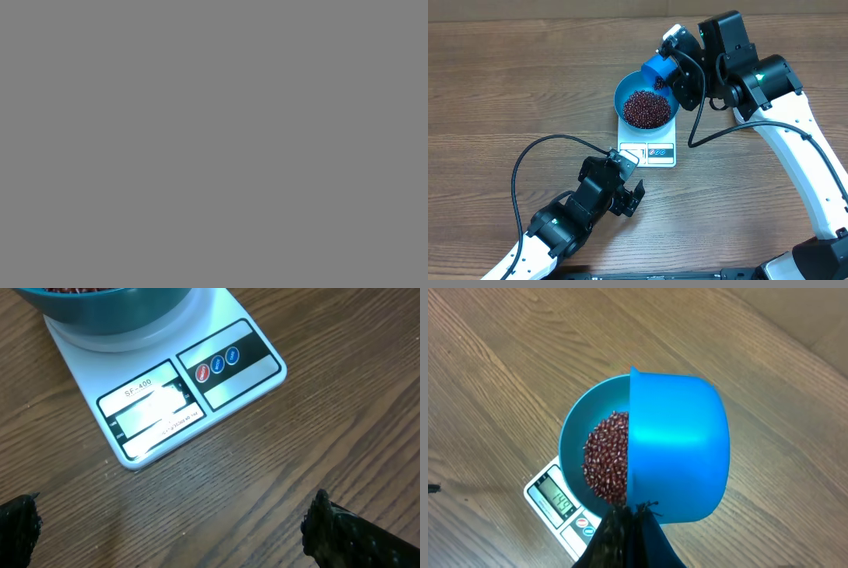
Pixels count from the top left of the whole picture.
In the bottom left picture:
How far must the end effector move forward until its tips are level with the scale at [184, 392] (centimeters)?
13.5cm
